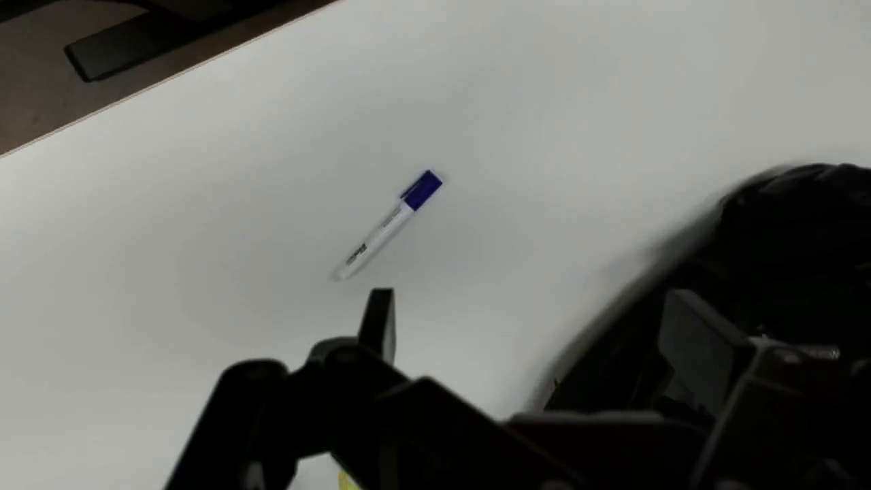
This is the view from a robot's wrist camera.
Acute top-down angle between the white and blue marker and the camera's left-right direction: 45°
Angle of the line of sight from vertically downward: 22°
